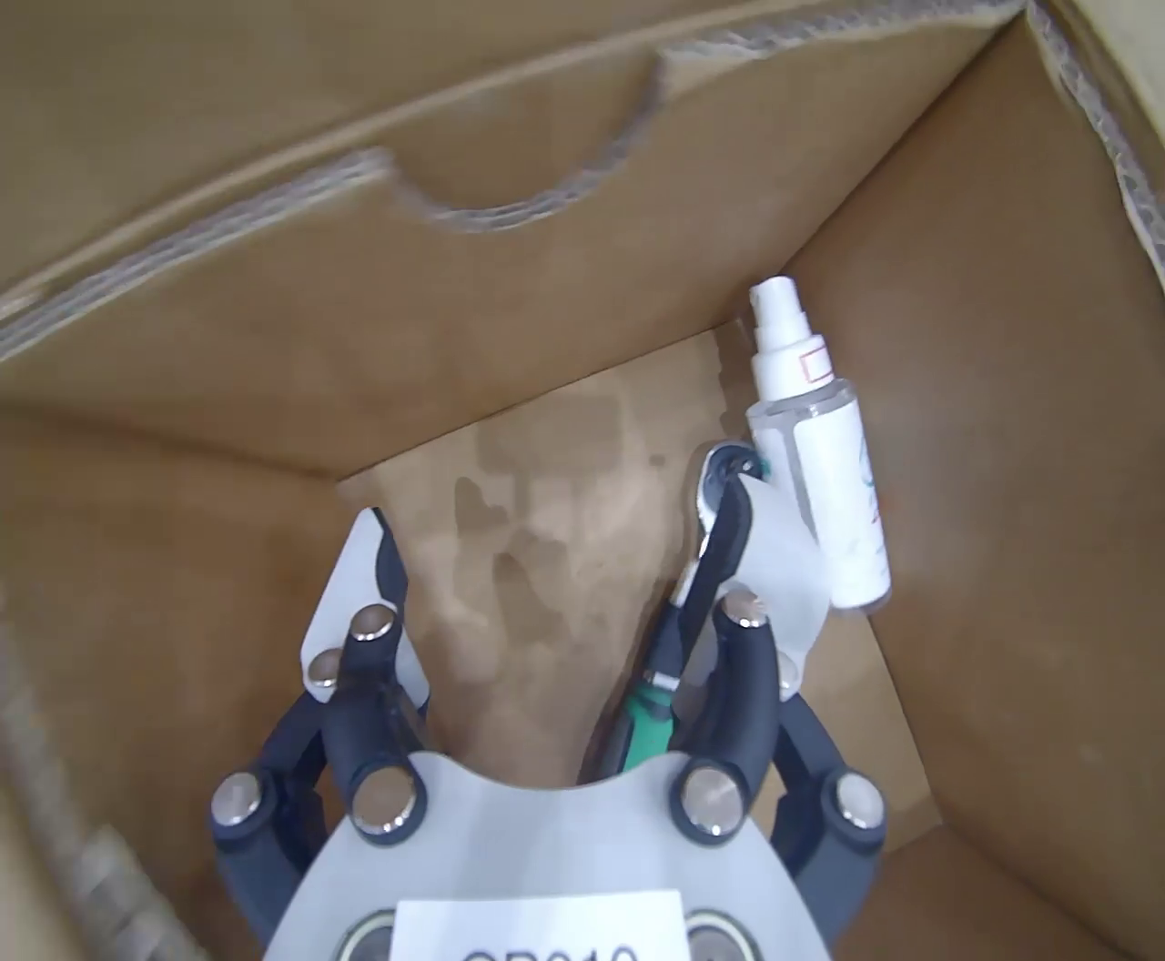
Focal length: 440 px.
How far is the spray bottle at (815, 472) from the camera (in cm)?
17.0
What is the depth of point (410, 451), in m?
0.22
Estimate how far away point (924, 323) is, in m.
0.12
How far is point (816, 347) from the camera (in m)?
0.15
